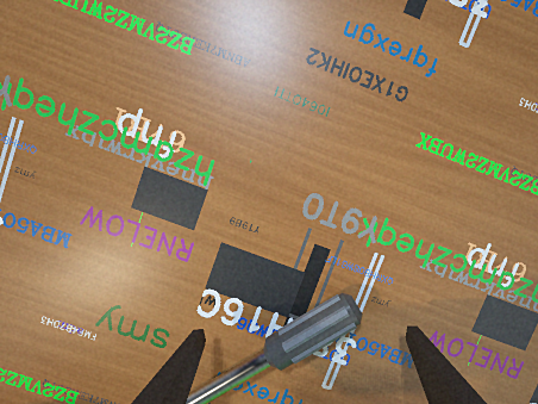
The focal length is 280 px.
approach-axis distance from the fingertips to the point at (420, 35) (m): 0.06
jaw tip to the point at (102, 237) distance (m): 0.10
the point at (70, 324) side-to-side offset from the jaws (m): left: 0.11
Cam view up-or-down from the gripper's centerline for the point at (420, 35): up
